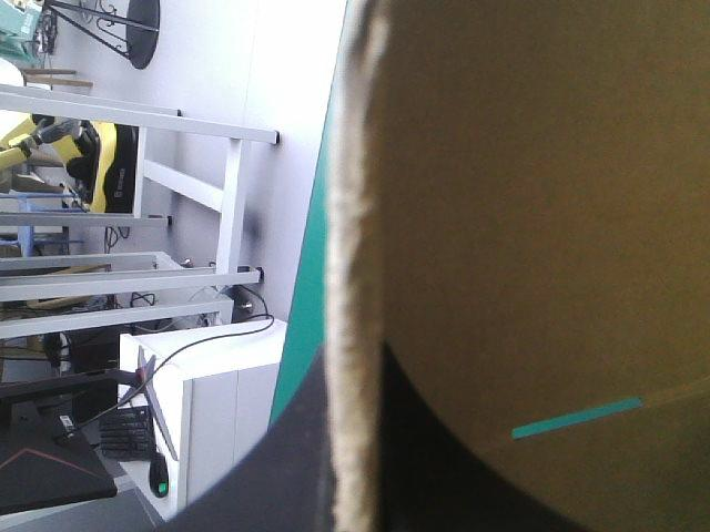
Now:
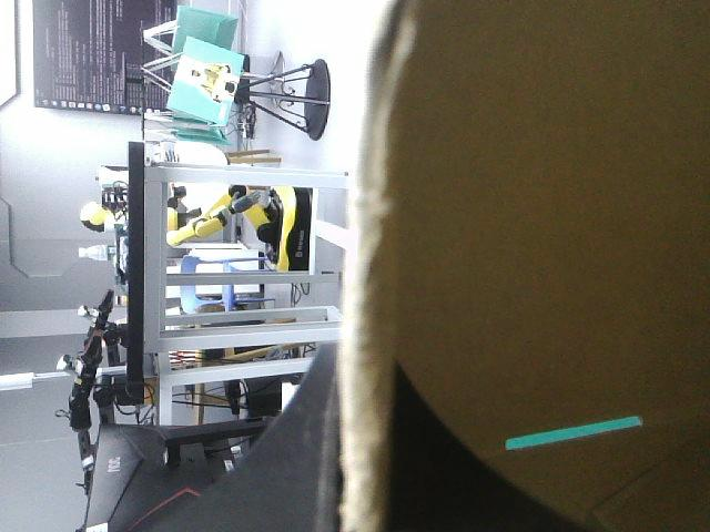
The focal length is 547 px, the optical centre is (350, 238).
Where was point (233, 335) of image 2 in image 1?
[59, 284]
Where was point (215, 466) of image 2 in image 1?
[51, 422]
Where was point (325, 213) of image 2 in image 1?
[153, 152]
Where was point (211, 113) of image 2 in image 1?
[11, 22]
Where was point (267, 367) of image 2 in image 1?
[94, 318]
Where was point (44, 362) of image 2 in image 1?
out of view
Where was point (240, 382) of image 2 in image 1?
[60, 335]
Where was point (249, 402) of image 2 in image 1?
[72, 354]
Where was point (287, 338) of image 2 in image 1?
[122, 286]
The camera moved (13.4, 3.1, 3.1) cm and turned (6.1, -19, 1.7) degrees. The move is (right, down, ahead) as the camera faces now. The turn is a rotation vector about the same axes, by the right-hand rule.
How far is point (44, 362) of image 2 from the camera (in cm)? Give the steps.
Same point in image 1: out of view, so can't triangulate
Depth by eye ≈ 558.2 cm
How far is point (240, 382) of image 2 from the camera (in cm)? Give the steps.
Same point in image 1: (60, 335)
Lens distortion: small
Without the rotation = (60, 335) rotated by (-6.1, 19, -1.7) degrees = (264, 388)
Disparity in x = 264 - 240 = 24 px
Pixels from centre = 264 - 350 = -86 px
Depth = (focal length * move right - pixels from centre * move ahead) / disparity = (547 * 13.4 - (-86) * 3.1) / 24 = (7329.8 - (-266.6)) / 24 = 7596.4 / 24 = 316.5 cm
